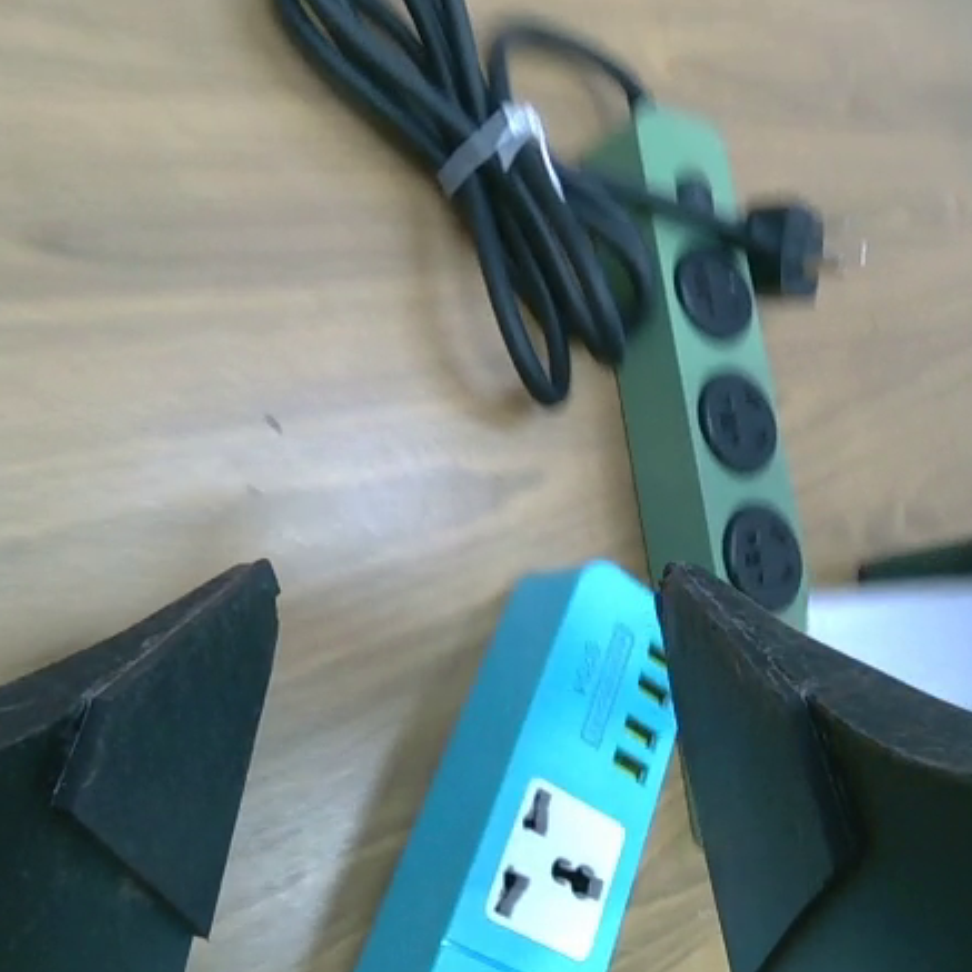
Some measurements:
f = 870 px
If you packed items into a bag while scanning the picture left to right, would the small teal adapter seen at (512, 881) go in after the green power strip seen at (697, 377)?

no

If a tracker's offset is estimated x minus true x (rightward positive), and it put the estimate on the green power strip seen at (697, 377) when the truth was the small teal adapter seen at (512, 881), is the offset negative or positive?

positive

